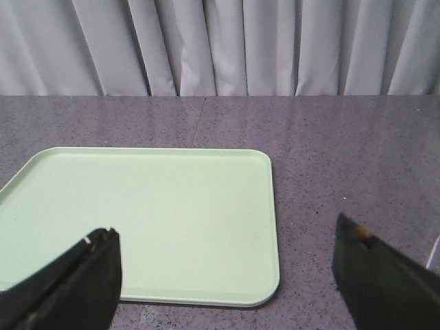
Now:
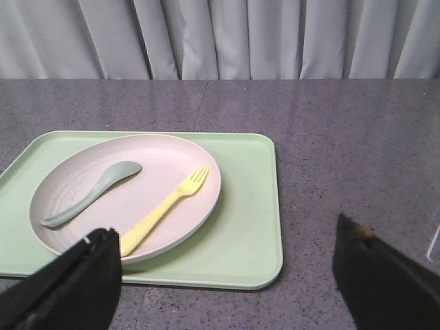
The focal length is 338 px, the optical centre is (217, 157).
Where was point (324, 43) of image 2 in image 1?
[319, 61]
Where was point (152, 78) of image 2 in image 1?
[150, 95]
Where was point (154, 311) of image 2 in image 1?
[151, 329]
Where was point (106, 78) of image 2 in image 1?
[106, 94]
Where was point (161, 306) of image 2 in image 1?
[158, 325]
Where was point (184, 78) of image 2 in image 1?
[182, 94]
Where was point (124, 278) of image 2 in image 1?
[120, 295]
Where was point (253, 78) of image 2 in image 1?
[250, 95]
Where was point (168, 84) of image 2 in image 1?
[166, 101]
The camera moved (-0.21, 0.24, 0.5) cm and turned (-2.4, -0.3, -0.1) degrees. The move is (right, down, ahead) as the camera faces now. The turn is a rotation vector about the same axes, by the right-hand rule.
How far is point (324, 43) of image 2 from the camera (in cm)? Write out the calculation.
Match in image 1: (319, 61)
Lens distortion: small
With the camera's turn undone = (319, 61) rotated by (2.4, 0.3, 0.1) degrees = (322, 46)
Disparity in y = 46 - 43 = 3 px, too small to triangulate
Estimated depth ~ 66.8 cm
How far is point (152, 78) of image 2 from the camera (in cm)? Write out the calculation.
Match in image 1: (150, 95)
Lens distortion: small
With the camera's turn undone = (150, 95) rotated by (2.4, 0.3, 0.1) degrees = (151, 80)
Disparity in y = 80 - 78 = 2 px, too small to triangulate
Estimated depth ~ 76.1 cm
